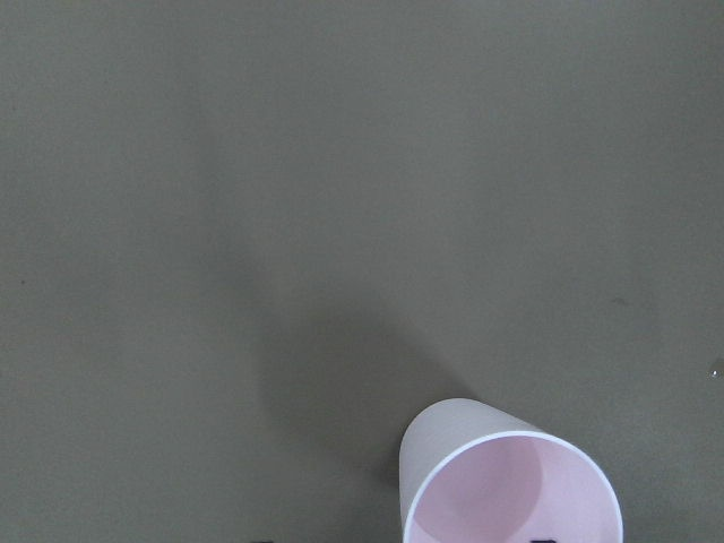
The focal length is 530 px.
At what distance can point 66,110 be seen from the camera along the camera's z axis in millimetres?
243

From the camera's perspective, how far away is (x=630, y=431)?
26.5 centimetres

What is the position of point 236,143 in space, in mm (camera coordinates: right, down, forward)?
(-59, -62, 249)

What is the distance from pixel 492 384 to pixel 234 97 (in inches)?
7.32

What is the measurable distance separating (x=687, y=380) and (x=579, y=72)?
16.5 cm

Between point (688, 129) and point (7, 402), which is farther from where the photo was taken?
point (688, 129)

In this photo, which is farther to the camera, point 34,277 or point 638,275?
point 638,275

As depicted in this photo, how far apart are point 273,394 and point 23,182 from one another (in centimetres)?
15.2

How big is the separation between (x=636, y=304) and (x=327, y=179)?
0.546 ft

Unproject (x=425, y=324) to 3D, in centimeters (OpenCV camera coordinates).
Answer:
(3.1, 2.4, 25.7)

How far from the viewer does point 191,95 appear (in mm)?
247

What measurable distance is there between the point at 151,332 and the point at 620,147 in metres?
0.246

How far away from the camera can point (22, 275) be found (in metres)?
0.243

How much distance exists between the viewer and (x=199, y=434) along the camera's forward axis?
25.0cm

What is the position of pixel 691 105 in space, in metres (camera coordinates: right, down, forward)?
(0.166, -0.085, 0.265)

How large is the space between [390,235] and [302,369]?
77 mm

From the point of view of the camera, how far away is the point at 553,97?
26.0 cm

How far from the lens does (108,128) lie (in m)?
0.245

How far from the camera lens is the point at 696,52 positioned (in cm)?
26.4

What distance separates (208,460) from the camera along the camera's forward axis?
0.823 feet
